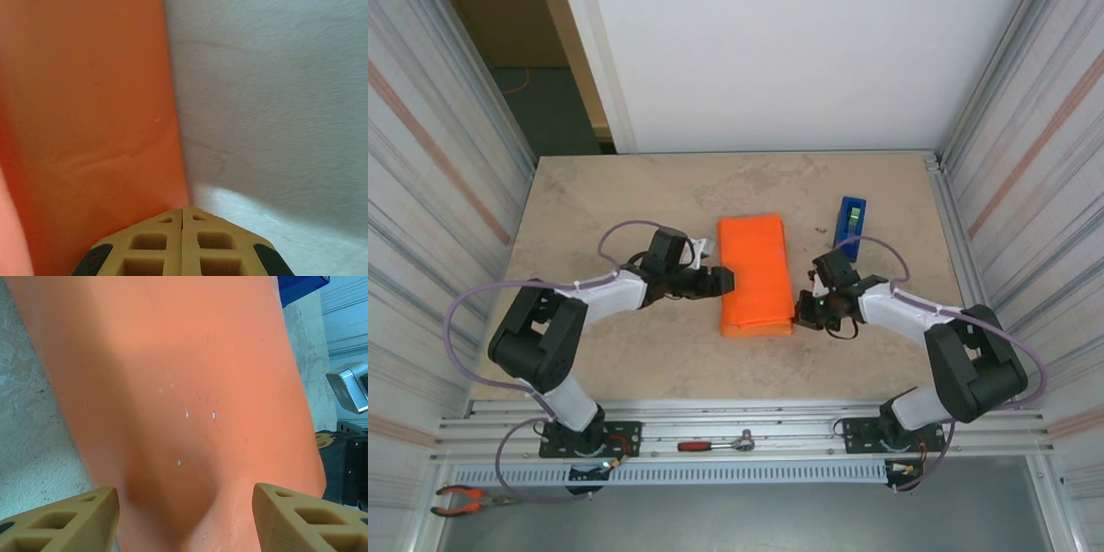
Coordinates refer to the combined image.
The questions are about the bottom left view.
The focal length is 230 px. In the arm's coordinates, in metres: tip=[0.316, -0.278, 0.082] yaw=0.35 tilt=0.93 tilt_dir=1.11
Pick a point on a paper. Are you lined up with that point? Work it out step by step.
Paper: pixel (185, 390)
Spot straight below the gripper: (183, 494)
Gap right in the picture ≈ -0.008 m
Gap up in the picture ≈ 0.041 m
Picture right, in the arm's axes = (cos(yaw), sin(yaw)) = (cos(0.35), sin(0.35)) = (0.939, 0.343)
Picture up, in the arm's axes = (-sin(yaw), cos(yaw)) = (-0.343, 0.939)
Move = gap right × picture right + gap up × picture up = -0.008 × (0.939, 0.343) + 0.041 × (-0.343, 0.939) = (-0.022, 0.036) m
Goal = tip + move = (0.316, -0.278) + (-0.022, 0.036) = (0.294, -0.242) m
Distance to move = √((-0.022)² + 0.036²) = 0.042 m
Lined up (within 0.02 m)? 0.042 ≥ 0.02, so no
